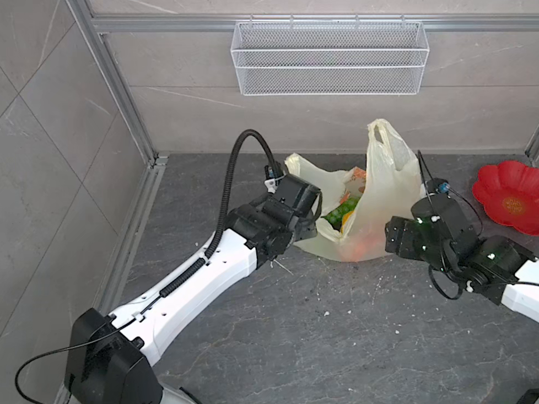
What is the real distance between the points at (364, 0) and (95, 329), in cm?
81.2
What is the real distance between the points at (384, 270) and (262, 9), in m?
0.675
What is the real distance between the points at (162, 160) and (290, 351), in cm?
72.4
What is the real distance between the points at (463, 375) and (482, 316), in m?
0.145
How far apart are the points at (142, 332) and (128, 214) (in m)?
0.810
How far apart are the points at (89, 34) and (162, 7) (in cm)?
18.0
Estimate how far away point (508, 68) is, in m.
1.042
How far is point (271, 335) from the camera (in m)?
0.883
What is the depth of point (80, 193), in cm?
92.2
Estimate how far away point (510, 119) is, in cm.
117.1
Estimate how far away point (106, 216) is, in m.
1.046
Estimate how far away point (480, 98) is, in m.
1.114
